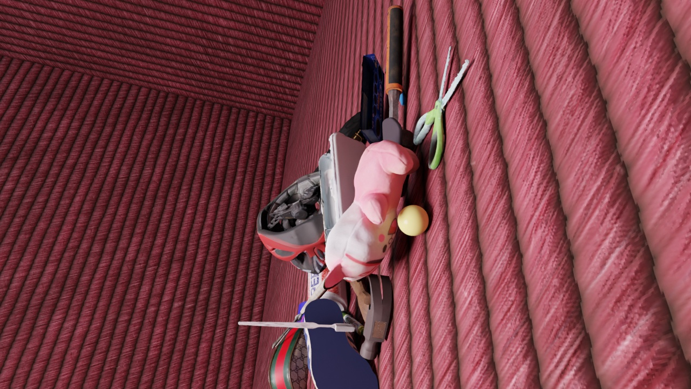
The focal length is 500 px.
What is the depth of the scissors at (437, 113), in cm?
67.3
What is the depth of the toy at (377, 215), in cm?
68.6
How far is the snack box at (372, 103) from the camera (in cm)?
93.7
